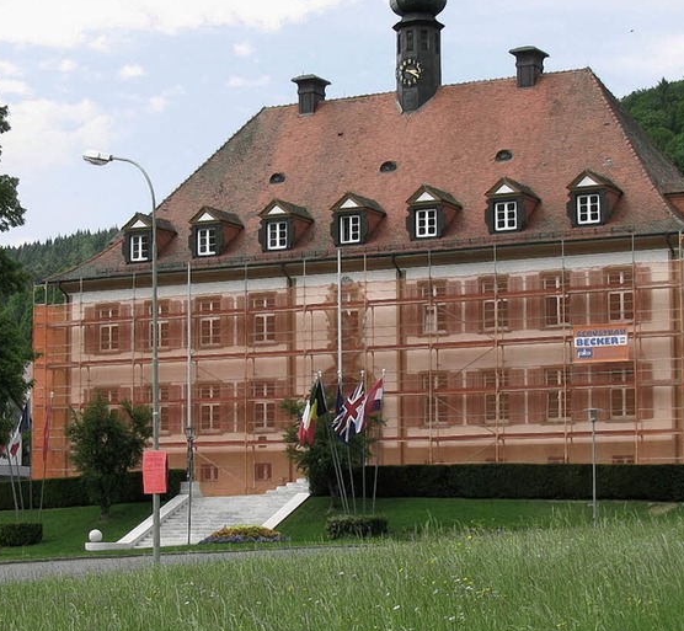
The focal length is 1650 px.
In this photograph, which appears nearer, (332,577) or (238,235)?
(332,577)

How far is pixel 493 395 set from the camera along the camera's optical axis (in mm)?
60952

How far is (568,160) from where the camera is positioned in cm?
6303

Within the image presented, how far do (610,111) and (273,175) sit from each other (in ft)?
48.1

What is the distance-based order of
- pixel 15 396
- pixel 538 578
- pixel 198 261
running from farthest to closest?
pixel 198 261, pixel 15 396, pixel 538 578

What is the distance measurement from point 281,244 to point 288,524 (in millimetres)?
14486

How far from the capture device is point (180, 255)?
6848 centimetres

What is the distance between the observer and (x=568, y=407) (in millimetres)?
59246

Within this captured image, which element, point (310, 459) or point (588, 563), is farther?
point (310, 459)

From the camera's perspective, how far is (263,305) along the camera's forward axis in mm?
65592

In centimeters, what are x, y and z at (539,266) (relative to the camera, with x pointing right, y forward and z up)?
(724, 6045, 180)

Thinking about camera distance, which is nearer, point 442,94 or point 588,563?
point 588,563

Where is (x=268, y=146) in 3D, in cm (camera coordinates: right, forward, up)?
(-317, 7140, 730)

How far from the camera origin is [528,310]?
198ft

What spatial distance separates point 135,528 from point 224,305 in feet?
39.2

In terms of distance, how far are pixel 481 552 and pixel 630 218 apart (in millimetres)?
42485

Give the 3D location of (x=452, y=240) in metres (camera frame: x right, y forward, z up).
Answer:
(4.17, 62.47, 2.84)

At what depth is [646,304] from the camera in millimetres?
58436

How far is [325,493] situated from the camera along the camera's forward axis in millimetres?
59260

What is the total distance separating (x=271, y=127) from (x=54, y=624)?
5807 centimetres

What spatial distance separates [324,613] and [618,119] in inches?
2026

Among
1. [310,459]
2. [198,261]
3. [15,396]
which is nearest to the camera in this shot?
[15,396]

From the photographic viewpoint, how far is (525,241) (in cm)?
6029
